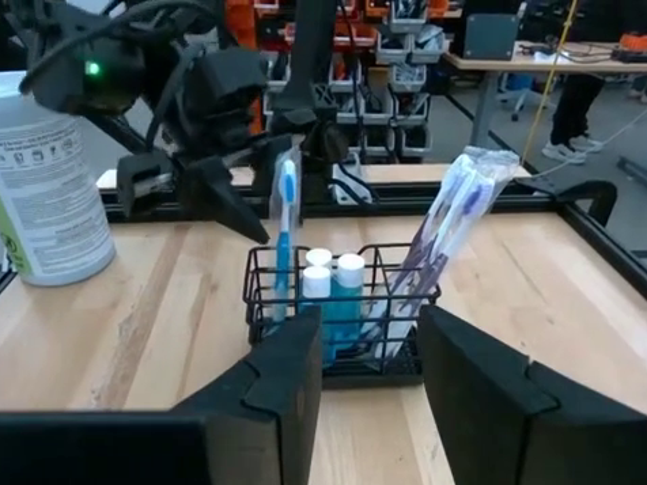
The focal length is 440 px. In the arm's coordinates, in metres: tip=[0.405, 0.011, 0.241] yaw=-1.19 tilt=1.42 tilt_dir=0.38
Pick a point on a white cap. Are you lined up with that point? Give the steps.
White cap: at (317, 273)
Going straight down, the gripper lands: below the image
Error right in the image ≈ -0.021 m
Error up in the image ≈ 0.210 m
Image right, in the arm's axes = (cos(yaw), sin(yaw)) = (cos(-1.19), sin(-1.19)) = (0.372, -0.928)
Image up, in the arm's axes = (-sin(yaw), cos(yaw)) = (0.928, 0.372)
Move = error right × image right + error up × image up = -0.021 × (0.372, -0.928) + 0.210 × (0.928, 0.372) = (0.187, 0.098) m
Target = tip + move = (0.405, 0.011) + (0.187, 0.098) = (0.592, 0.109) m
Length of the move = √(0.187² + 0.098²) = 0.211 m
Lined up (within 0.02 m)? 0.211 ≥ 0.02, so no
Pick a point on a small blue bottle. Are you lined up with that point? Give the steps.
Small blue bottle: at (350, 262)
Going straight down, the gripper lands: below the image
Error right in the image ≈ 0.006 m
Error up in the image ≈ 0.222 m
Image right, in the arm's axes = (cos(yaw), sin(yaw)) = (cos(-1.19), sin(-1.19)) = (0.372, -0.928)
Image up, in the arm's axes = (-sin(yaw), cos(yaw)) = (0.928, 0.372)
Move = error right × image right + error up × image up = 0.006 × (0.372, -0.928) + 0.222 × (0.928, 0.372) = (0.208, 0.077) m
Target = tip + move = (0.405, 0.011) + (0.208, 0.077) = (0.613, 0.088) m
Length of the move = √(0.208² + 0.077²) = 0.222 m
Lined up (within 0.02 m)? 0.222 ≥ 0.02, so no
